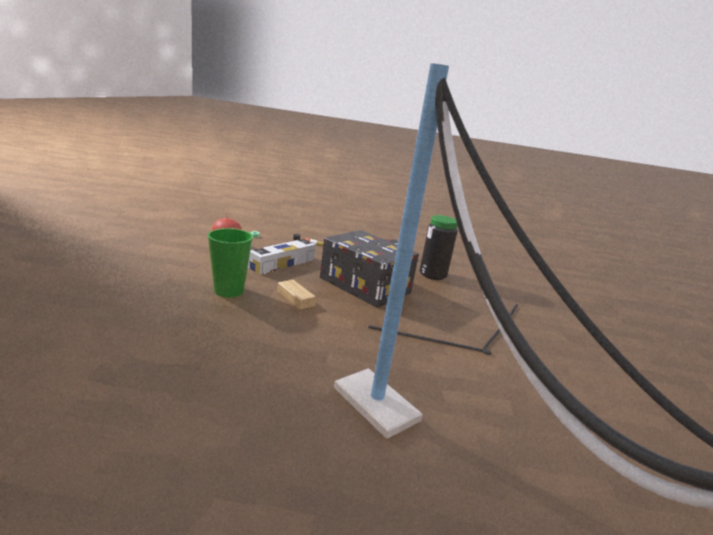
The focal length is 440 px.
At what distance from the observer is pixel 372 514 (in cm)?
43.5

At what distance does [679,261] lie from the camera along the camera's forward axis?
142.8cm

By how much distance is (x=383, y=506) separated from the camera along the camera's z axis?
1.461 ft

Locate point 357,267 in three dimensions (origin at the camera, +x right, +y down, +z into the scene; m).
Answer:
(0.003, 0.001, 0.855)

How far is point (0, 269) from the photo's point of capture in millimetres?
786

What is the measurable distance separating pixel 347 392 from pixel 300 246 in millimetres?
465

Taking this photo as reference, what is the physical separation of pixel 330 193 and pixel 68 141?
1185 millimetres

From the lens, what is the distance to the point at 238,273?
2.584 feet

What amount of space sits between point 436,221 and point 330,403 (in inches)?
20.51

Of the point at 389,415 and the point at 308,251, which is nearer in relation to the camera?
the point at 389,415

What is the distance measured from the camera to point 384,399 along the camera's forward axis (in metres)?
0.577

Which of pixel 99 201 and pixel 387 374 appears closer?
pixel 387 374

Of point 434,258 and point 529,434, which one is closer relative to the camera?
point 529,434

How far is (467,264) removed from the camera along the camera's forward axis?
113.7cm

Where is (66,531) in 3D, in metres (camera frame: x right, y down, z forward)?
(-0.251, 0.228, 0.381)

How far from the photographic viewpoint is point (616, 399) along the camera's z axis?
671 mm

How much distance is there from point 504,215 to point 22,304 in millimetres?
731
